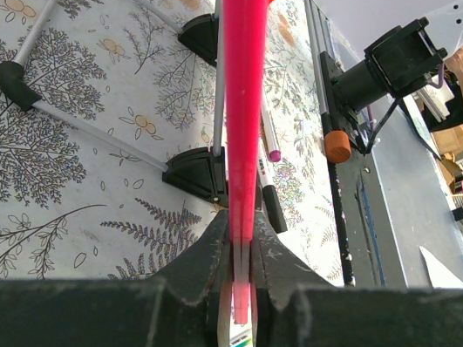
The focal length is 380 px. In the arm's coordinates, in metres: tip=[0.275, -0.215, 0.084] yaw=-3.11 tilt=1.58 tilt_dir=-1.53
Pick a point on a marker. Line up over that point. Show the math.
Marker: pixel (270, 199)
Spot straight below the gripper: (136, 279)
Offset right in the image ≈ 0.105 m
Offset up in the image ≈ 0.106 m
Image right, in the arm's axes = (cos(yaw), sin(yaw)) = (cos(-3.11), sin(-3.11)) = (-1.000, -0.032)
Image up, in the arm's axes = (-sin(yaw), cos(yaw)) = (0.032, -1.000)
Move = offset right × image right + offset up × image up = 0.105 × (-1.000, -0.032) + 0.106 × (0.032, -1.000) = (-0.102, -0.109) m
Target = tip + move = (0.275, -0.215) + (-0.102, -0.109) = (0.173, -0.324) m
Distance to move = √((-0.102)² + (-0.109)²) = 0.149 m
Lined up before the move (within 0.02 m)? 0.149 ≥ 0.02, so no
